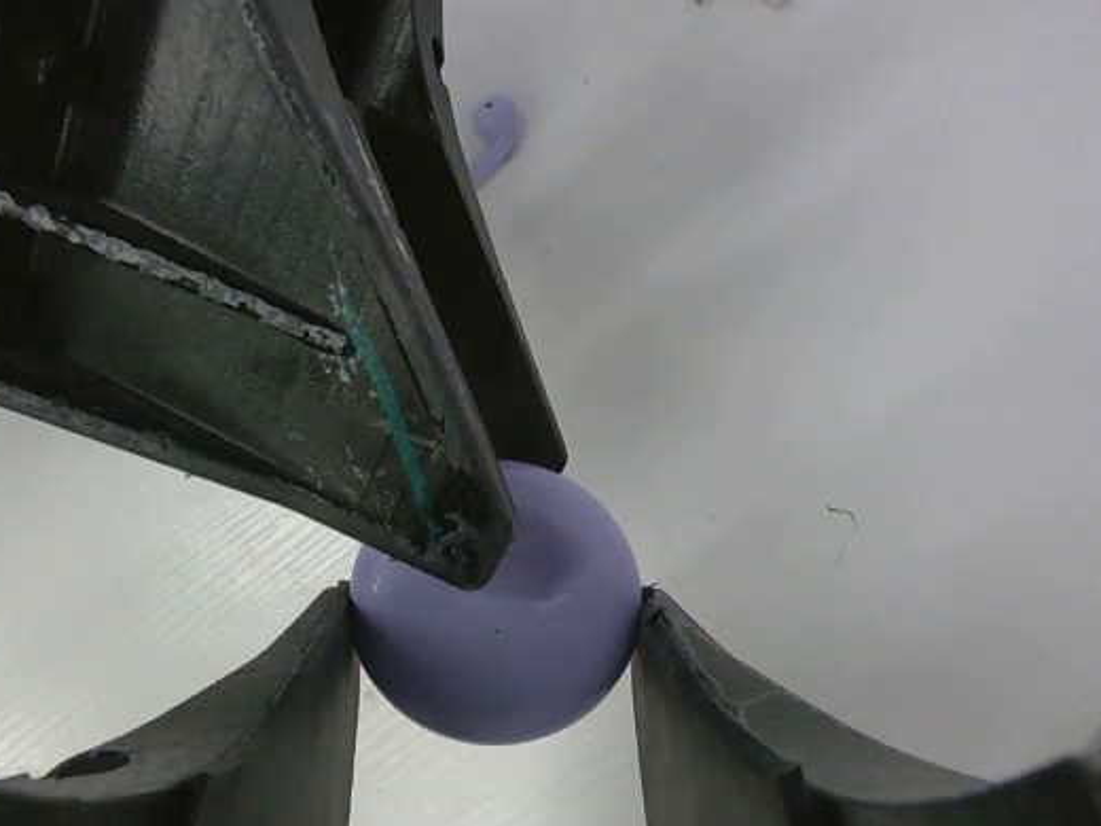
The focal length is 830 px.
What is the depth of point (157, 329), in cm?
10.8
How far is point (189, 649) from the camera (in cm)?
28.0
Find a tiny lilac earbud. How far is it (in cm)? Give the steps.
Location: (500, 126)
Opposite edges: (496, 173), (499, 97)
Size in the image = sqrt((499 - 496)^2 + (173 - 97)^2) = 76 px
Physical size: about 2.4 cm
Distance from the camera = focal length * physical size / size in the image = 830 * 2.4 / 76 = 26.2 cm
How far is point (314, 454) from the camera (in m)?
0.110
